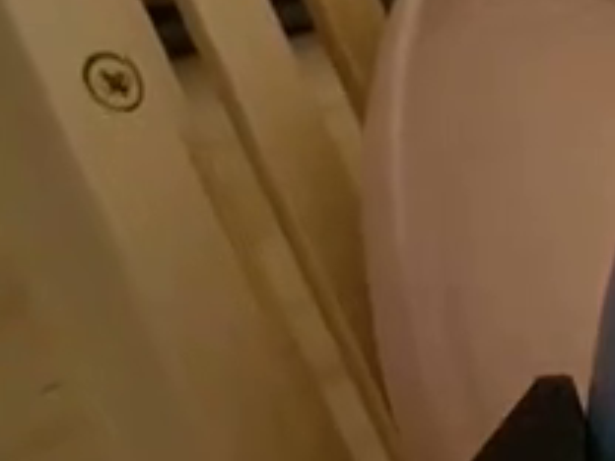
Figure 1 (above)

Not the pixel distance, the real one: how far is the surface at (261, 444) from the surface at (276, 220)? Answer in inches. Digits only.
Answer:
1.4
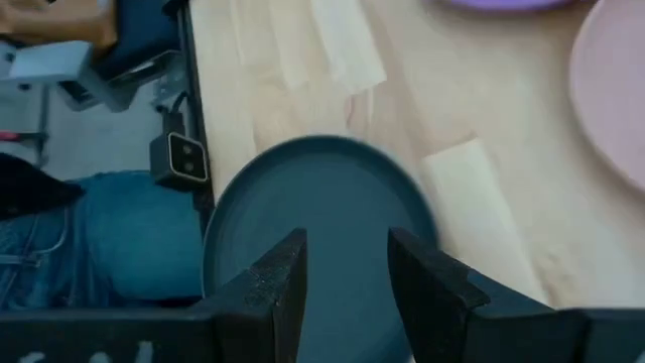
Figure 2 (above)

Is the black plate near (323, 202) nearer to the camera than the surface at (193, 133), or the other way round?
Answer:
black plate near (323, 202)
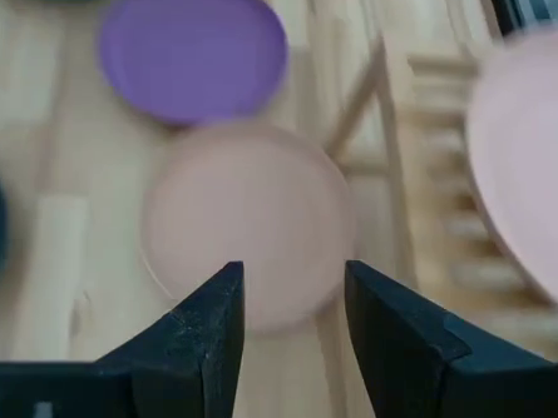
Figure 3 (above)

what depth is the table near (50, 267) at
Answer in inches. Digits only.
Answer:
13.6
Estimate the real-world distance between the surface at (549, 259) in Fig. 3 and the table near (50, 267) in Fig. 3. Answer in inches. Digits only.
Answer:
14.3
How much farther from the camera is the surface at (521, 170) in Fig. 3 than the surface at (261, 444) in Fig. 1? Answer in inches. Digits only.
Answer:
3.9
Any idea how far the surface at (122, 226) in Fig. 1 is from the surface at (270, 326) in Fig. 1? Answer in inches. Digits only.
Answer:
1.0
